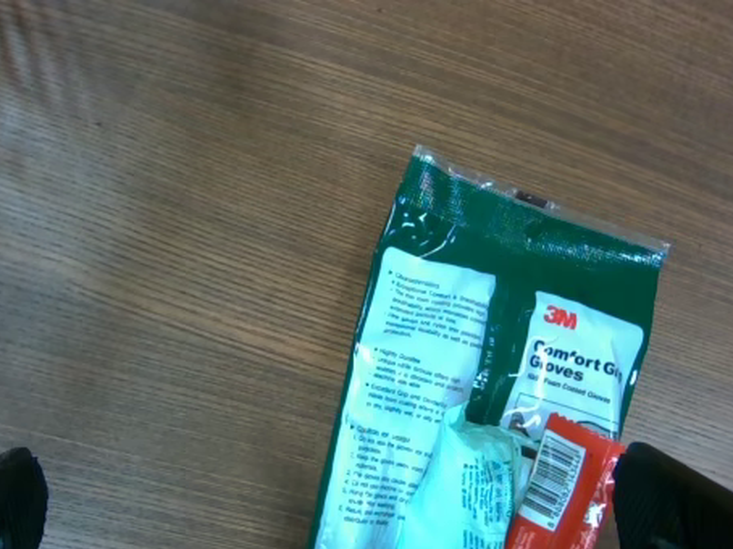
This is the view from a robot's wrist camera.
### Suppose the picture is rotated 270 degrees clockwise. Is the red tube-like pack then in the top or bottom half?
top

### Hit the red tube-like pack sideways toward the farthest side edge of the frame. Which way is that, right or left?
left

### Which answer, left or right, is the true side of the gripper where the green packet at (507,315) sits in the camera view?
right

